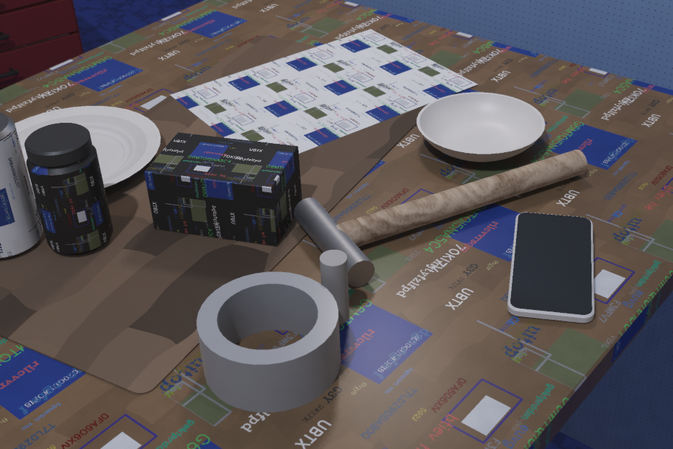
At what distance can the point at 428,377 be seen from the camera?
71.2cm

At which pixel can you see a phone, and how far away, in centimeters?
(552, 268), 80.2 centimeters

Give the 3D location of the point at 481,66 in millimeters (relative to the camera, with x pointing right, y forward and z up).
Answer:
(176, 1144, 192)

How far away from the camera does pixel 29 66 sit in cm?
246.1

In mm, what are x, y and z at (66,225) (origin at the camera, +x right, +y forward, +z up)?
(-238, 830, -1)

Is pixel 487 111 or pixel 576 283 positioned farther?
pixel 487 111

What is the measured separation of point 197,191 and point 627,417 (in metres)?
1.001

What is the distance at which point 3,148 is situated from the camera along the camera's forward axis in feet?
2.627

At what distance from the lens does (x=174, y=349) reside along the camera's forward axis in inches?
29.38

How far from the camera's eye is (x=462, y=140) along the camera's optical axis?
0.993 metres

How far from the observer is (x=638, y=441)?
5.142ft

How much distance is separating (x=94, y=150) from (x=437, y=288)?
0.324 meters

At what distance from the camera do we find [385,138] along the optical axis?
1.008m

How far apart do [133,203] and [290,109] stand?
23.5 centimetres

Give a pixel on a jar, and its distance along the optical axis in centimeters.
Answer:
(69,188), 81.0 centimeters

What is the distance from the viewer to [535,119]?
98.6 cm

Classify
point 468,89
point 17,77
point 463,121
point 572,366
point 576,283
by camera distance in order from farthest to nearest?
point 17,77
point 468,89
point 463,121
point 576,283
point 572,366

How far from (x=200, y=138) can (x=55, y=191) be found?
0.150 meters

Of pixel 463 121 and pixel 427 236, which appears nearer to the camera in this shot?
pixel 427 236
